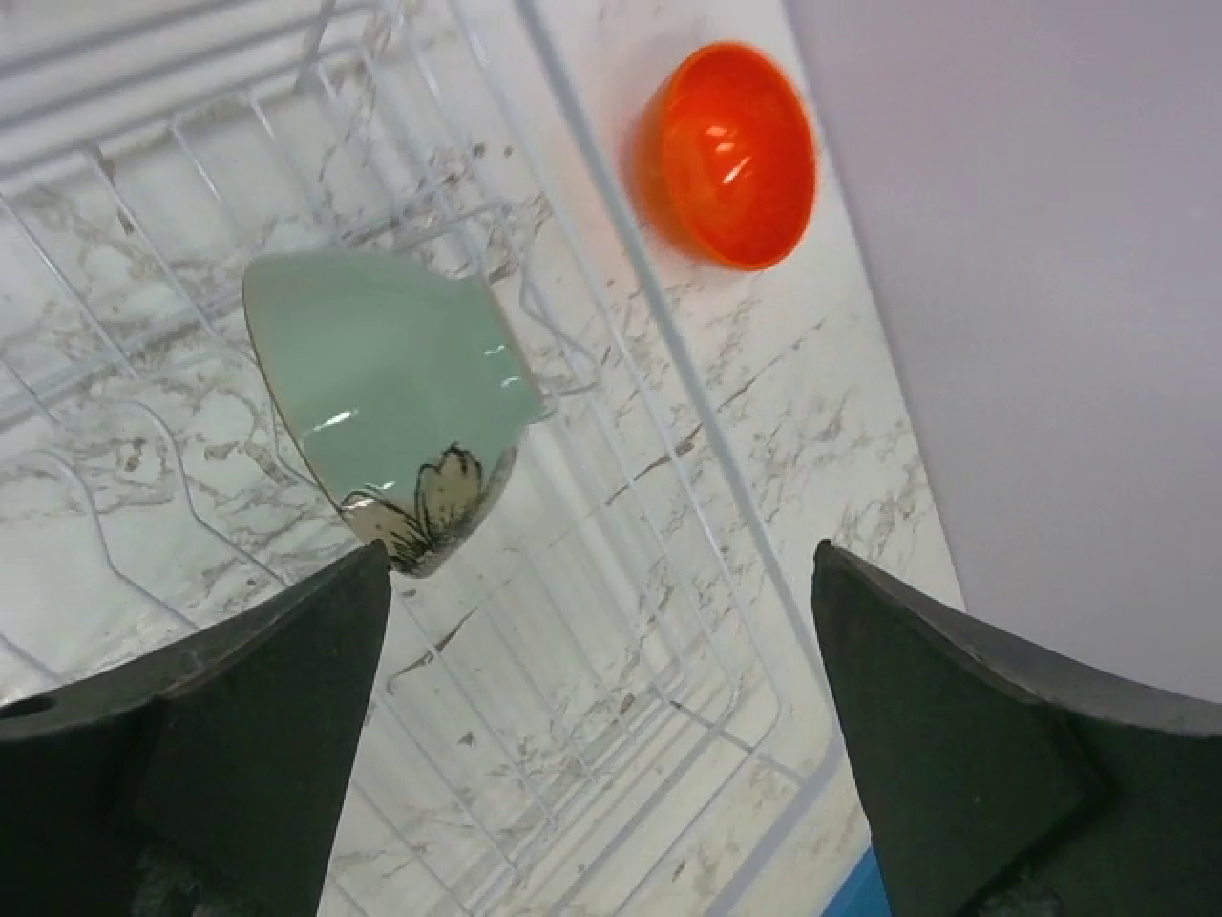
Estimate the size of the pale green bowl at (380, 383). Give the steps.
Actual size ≈ 10.1 cm
Opposite edges: (329, 251), (478, 525)
Size in pixels = √((478 - 329)² + (525 - 251)²) = 312 px
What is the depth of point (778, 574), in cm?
50.3
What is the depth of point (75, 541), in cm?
27.5
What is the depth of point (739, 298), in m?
0.462
